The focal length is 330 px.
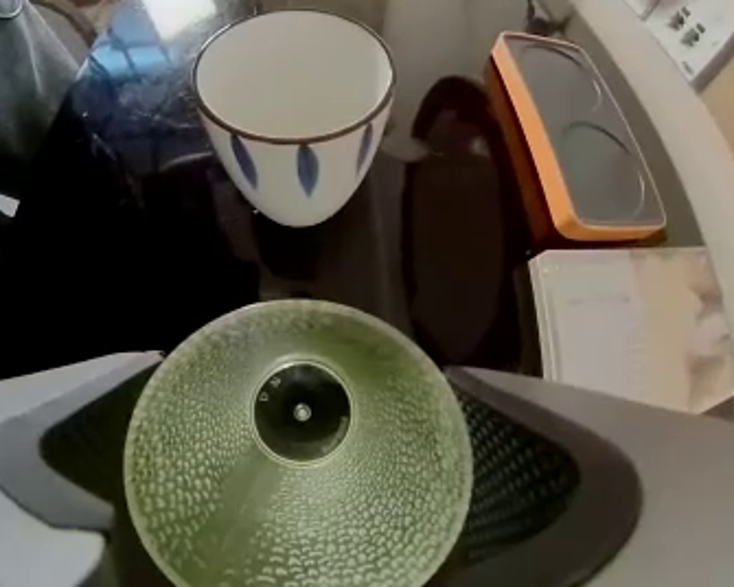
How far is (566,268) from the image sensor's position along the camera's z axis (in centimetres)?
19.1

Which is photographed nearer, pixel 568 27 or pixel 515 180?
pixel 515 180

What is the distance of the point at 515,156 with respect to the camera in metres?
0.22

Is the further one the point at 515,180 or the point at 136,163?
the point at 515,180

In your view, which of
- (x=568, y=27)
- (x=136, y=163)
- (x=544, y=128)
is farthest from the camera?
(x=568, y=27)

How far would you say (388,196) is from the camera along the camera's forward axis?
195mm

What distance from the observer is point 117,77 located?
0.17 metres

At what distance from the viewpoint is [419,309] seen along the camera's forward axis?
184 millimetres

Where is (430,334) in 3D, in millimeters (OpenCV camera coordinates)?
(34, 22, 183)

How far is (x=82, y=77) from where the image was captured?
16.9 centimetres

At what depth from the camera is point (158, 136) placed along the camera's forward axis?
0.570ft

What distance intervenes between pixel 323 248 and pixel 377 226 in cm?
3.5

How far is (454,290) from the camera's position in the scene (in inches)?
7.49

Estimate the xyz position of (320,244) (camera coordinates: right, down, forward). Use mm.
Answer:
(-25, -27, 181)

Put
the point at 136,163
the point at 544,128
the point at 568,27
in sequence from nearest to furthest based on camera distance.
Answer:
the point at 136,163 → the point at 544,128 → the point at 568,27

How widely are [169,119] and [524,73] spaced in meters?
0.28

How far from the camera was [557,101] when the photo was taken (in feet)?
0.70

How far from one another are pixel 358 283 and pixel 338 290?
11mm

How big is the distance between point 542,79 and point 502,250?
0.15 meters

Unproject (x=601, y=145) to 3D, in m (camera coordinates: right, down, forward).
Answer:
(0.180, -0.097, 0.212)

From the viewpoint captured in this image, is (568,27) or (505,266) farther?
(568,27)

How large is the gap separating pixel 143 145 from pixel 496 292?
0.795 ft

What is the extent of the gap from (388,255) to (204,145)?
0.14m
